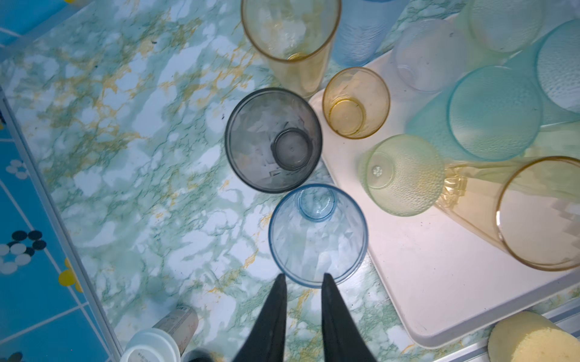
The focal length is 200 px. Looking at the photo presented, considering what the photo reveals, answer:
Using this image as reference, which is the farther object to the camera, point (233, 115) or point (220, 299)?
point (220, 299)

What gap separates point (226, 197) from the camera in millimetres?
319

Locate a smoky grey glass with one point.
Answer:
[272, 141]

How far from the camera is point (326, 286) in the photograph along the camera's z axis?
3.27 inches

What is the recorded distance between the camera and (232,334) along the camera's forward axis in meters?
0.324

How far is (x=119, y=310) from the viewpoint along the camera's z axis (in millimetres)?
336

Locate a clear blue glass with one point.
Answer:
(316, 234)

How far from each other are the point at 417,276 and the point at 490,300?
0.106 meters

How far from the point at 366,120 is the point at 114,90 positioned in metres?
0.399

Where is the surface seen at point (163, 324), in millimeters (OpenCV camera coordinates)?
(-194, 204, 282)

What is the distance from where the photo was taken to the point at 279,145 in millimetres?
305

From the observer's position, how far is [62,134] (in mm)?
334

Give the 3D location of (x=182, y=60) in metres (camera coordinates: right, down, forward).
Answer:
(-0.189, -0.157, 0.317)

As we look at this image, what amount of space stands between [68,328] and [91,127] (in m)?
0.335

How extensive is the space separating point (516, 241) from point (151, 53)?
494 mm

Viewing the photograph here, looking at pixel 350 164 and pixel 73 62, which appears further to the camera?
pixel 73 62

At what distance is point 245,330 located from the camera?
322mm

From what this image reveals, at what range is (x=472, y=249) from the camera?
0.293 meters

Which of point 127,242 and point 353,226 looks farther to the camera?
point 127,242
